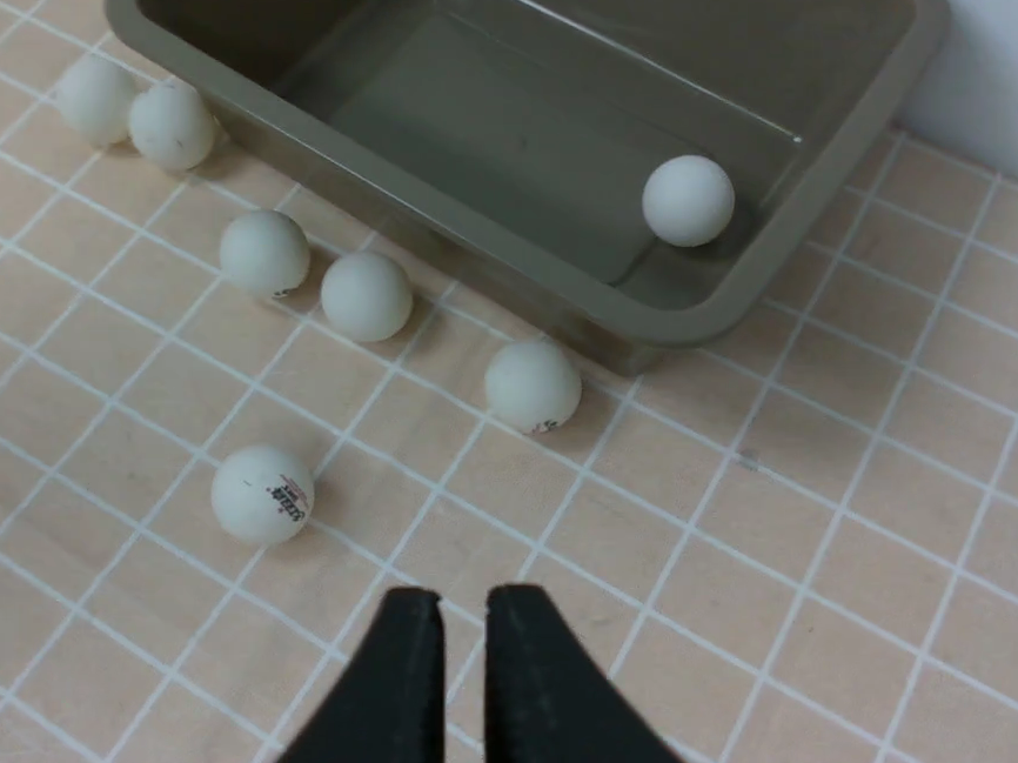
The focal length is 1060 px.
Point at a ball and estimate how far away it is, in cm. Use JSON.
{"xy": [688, 188], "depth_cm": 46.8}
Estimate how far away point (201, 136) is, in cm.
50.6
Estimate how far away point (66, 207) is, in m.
0.518
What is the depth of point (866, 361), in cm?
46.7
